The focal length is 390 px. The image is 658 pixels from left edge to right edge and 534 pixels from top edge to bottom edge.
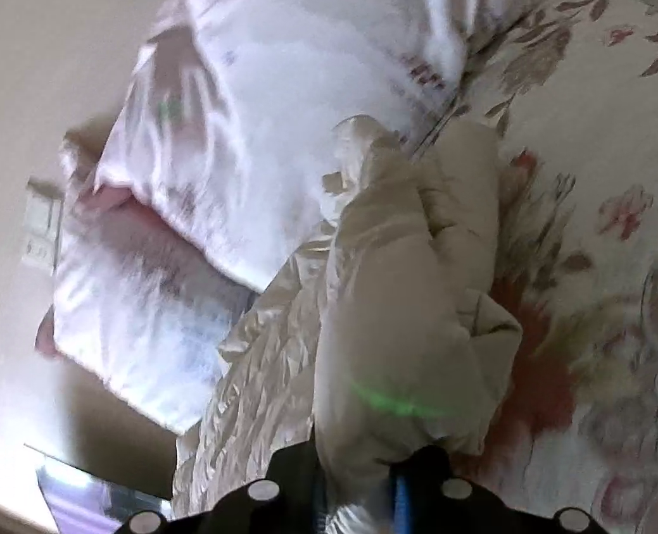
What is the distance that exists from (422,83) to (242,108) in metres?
0.165

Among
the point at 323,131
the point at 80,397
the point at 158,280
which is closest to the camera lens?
the point at 323,131

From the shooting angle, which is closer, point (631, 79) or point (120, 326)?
point (631, 79)

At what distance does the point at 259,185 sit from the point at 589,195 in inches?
11.66

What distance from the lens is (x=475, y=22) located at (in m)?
0.271

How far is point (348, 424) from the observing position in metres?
0.088

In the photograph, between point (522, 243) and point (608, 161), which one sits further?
point (522, 243)

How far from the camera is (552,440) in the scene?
0.407 ft

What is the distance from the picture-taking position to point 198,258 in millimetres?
496

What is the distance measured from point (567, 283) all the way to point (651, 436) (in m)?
0.082

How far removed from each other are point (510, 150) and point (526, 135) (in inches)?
0.62

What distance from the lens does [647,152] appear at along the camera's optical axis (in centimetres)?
13.1

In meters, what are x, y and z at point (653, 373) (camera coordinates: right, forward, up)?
(0.113, 0.097, -0.033)

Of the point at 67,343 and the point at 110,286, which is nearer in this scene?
the point at 110,286

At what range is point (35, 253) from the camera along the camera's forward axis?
0.580 meters

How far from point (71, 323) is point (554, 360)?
705mm

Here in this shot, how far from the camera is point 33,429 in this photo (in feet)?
2.650

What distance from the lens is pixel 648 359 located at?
10.1cm

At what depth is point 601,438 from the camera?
10.5cm

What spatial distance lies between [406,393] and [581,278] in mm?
114

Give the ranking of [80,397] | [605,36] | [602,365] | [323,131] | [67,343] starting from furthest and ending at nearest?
[80,397] → [67,343] → [323,131] → [605,36] → [602,365]

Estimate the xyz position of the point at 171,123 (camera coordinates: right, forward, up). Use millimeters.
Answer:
(-171, 380, 160)

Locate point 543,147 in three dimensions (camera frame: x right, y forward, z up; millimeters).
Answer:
(128, 205, 78)
